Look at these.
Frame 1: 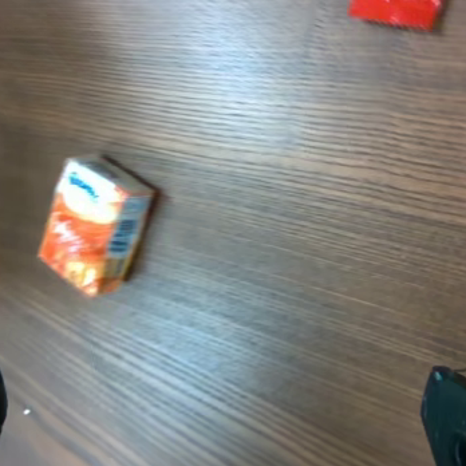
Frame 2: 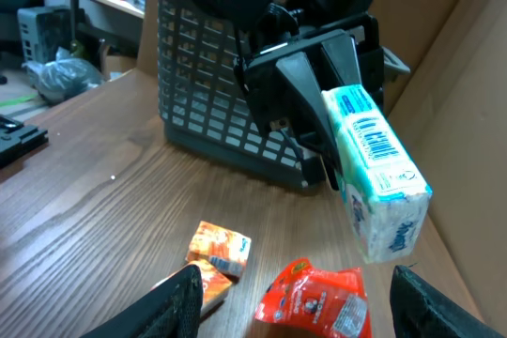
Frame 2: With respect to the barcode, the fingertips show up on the left side of the frame.
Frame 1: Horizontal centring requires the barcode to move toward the right.
